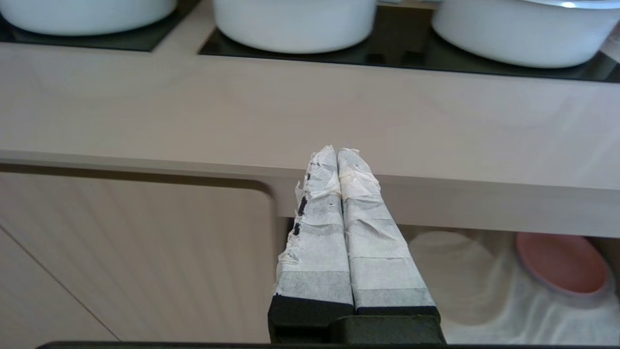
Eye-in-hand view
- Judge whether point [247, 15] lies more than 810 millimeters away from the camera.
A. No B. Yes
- A.
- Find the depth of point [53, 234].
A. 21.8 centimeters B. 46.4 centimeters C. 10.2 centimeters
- B.
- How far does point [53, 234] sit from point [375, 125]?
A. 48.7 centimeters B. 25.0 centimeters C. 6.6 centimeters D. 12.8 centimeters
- A.
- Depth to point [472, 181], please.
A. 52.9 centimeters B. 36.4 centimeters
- B.
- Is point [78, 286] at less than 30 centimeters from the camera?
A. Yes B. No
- B.
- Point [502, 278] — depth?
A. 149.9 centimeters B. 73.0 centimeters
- B.
